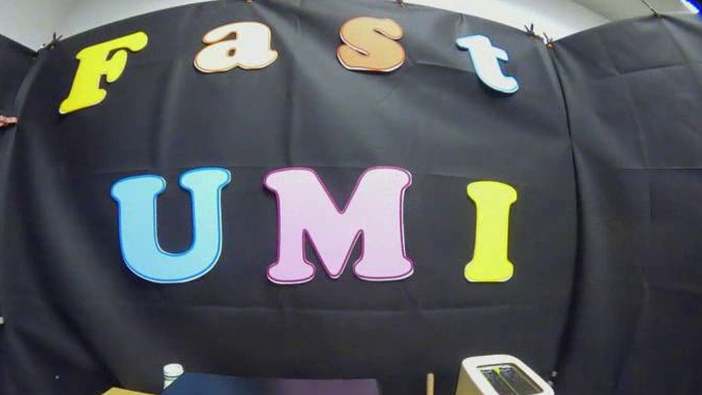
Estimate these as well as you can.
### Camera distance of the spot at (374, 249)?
83.7 centimetres

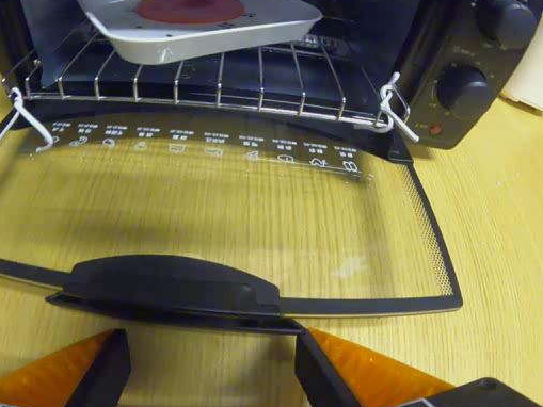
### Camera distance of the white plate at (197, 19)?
18.5 centimetres

